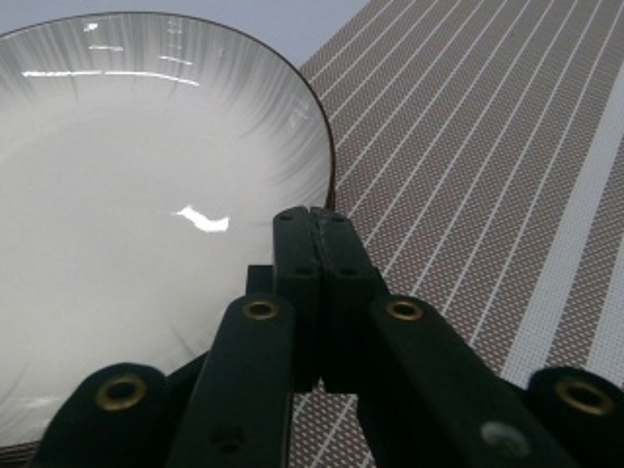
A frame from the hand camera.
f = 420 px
The spot at pixel column 94, row 266 lies at roughly 0.157 m from the camera.
The camera sees the spot at pixel column 467, row 172 at a depth of 0.199 m.
Of the spot at pixel column 515, row 184 and the spot at pixel column 137, row 377, the camera is farther from the spot at pixel column 515, row 184.
The camera is separated from the spot at pixel column 414, row 178 by 0.196 m.
Between the spot at pixel column 137, row 377 and the spot at pixel column 355, row 428, the distance is 0.094 m.
